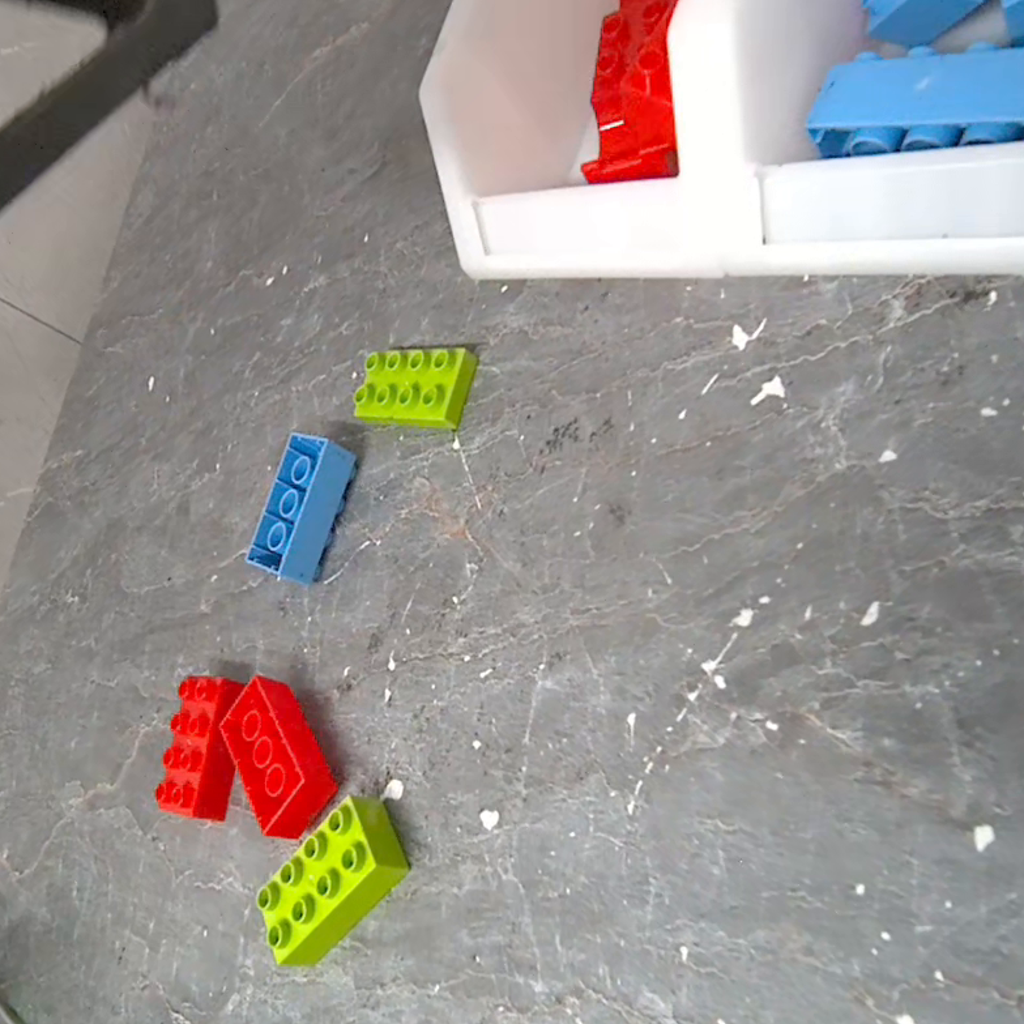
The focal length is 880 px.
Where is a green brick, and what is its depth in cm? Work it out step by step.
Position in the image: (342, 871)
Opposite edges: (267, 943), (390, 823)
Span in the image = √((390 − 267)² + (943 − 823)²) = 172 px
True span ≈ 6.7 cm
Distance from the camera = focal length × true span ÷ span in the image = 880 × 6.7 ÷ 172 = 34.3 cm
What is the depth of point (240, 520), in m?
0.487
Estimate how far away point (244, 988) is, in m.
0.386
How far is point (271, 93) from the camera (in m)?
0.601
